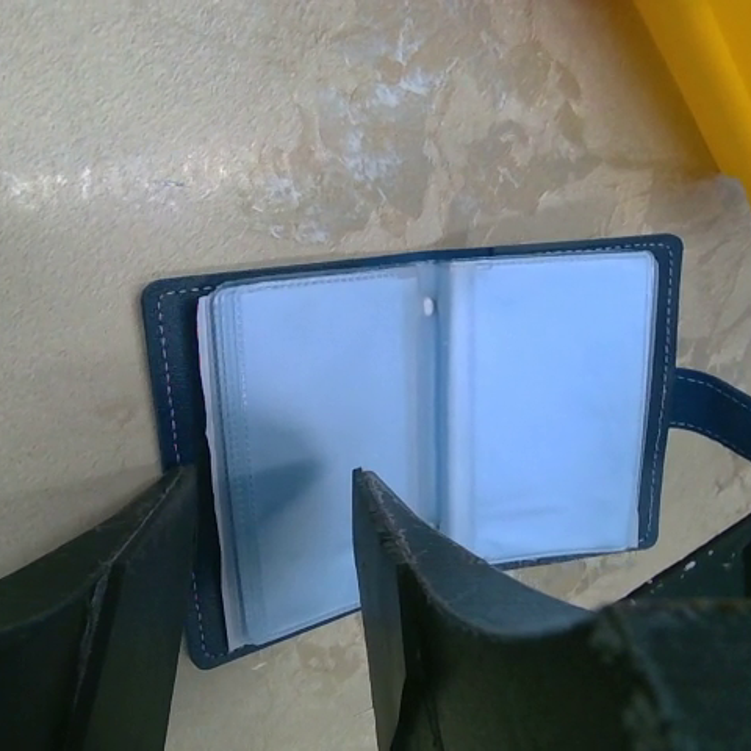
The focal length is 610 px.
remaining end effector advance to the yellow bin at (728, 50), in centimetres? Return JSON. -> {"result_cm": 10.4}
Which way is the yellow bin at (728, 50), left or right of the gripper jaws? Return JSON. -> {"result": "right"}
